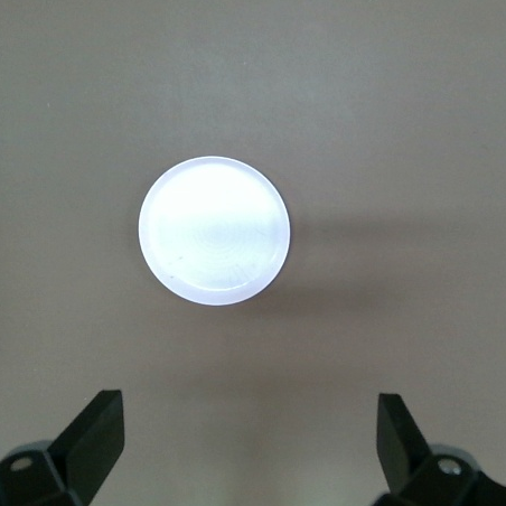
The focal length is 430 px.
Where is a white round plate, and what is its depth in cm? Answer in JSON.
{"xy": [214, 222], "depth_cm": 54.0}
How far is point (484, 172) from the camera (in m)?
0.529
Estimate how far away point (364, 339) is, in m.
0.574
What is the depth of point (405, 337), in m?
0.573
